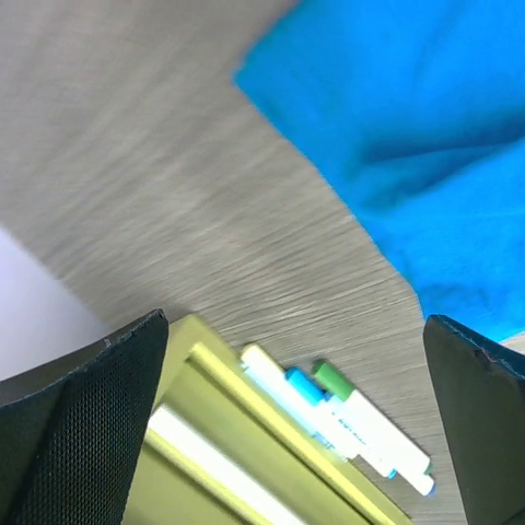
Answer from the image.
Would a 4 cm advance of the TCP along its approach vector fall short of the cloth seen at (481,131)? Yep
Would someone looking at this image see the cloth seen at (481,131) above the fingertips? Yep
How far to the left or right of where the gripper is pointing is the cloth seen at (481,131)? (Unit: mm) right by 71
